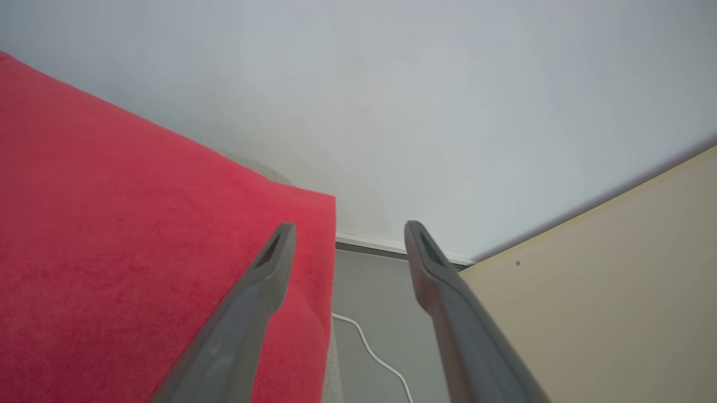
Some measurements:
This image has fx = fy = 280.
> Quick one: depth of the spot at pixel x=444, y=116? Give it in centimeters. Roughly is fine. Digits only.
40
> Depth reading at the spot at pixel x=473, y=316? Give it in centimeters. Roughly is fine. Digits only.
7
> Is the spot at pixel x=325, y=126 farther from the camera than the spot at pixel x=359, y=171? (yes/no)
No
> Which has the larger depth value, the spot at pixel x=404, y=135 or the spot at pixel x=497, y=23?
spot at pixel x=404, y=135
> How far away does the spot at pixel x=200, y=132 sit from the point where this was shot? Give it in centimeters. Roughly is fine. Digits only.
36
